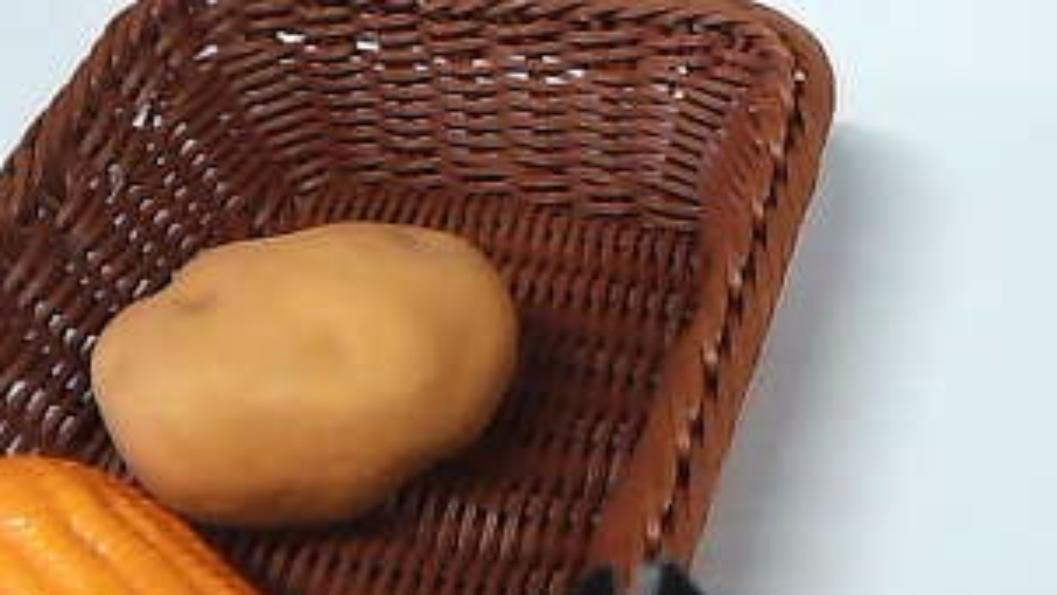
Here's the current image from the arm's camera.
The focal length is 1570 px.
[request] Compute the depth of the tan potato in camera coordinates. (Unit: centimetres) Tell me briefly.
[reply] Roughly 32.8 centimeters.
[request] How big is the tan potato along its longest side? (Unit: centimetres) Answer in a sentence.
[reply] It comes to about 9.0 centimeters.
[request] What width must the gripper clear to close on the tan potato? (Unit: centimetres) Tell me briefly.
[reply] Close to 6.3 centimeters.
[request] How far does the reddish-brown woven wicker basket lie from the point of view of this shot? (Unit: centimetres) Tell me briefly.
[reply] Around 36.9 centimeters.
